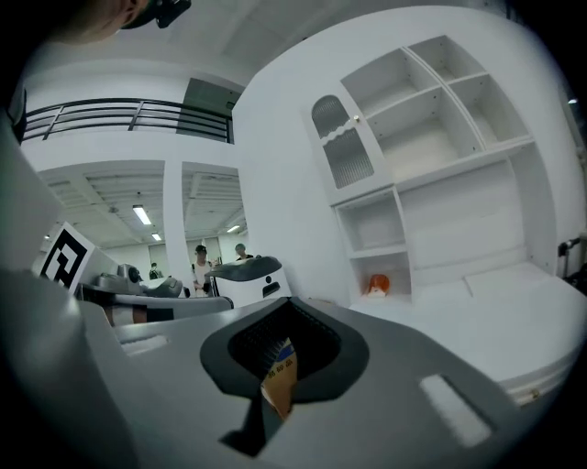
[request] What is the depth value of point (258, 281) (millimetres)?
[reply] Depth: 867mm.
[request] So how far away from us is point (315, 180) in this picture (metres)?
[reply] Around 0.938m.
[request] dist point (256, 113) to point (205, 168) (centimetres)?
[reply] About 92.4cm, straight-line.
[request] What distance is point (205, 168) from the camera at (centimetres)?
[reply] I'd say 150.0cm.
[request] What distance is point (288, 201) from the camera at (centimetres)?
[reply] 114.0cm or so.
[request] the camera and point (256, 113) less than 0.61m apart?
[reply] No
